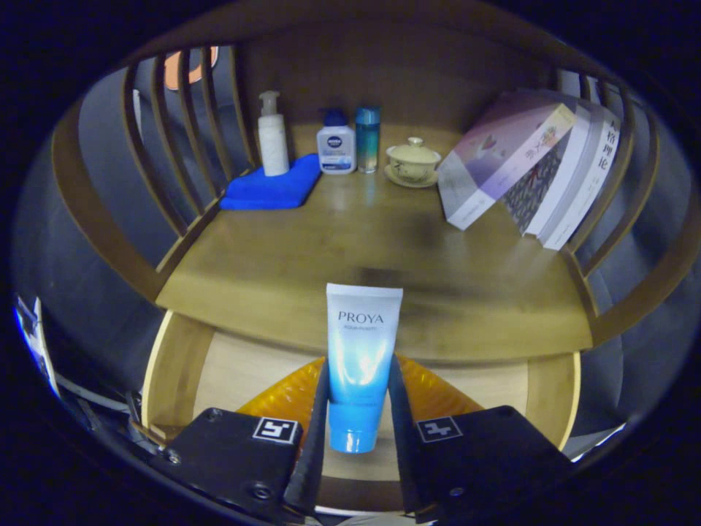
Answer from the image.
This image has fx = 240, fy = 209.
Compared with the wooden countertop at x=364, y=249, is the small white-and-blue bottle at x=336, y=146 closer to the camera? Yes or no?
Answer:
no
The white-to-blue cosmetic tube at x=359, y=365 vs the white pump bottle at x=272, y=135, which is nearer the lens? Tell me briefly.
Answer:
The white-to-blue cosmetic tube is closer.
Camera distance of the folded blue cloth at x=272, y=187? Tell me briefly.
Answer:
Close to 31.2 centimeters.
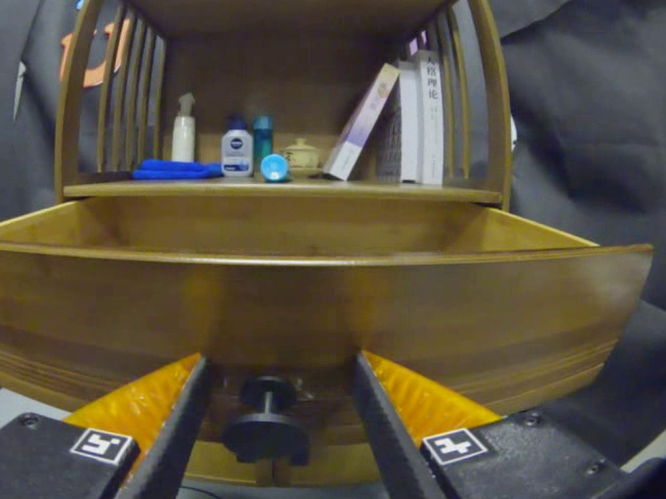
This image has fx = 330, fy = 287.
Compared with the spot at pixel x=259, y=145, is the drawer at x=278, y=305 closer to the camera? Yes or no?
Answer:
yes
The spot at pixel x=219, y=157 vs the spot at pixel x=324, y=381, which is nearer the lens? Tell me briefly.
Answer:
The spot at pixel x=324, y=381 is closer.
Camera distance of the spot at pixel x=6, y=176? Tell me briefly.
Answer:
Close to 66.7 centimeters.
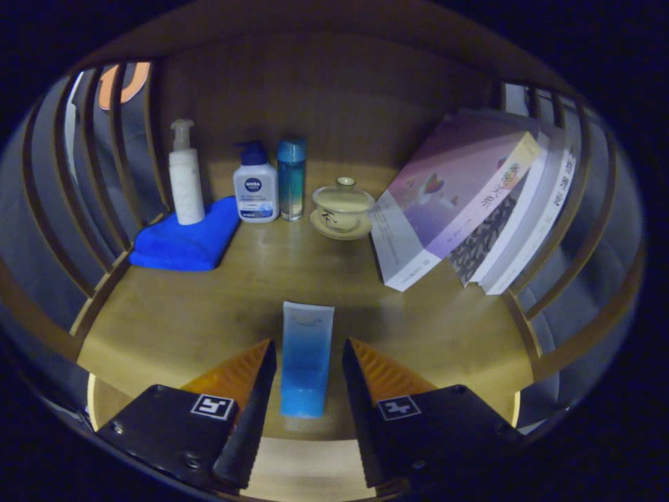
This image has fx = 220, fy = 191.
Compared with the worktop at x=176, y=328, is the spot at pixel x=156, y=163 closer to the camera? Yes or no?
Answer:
no
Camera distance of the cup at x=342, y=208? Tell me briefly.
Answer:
Close to 27.1 centimeters.
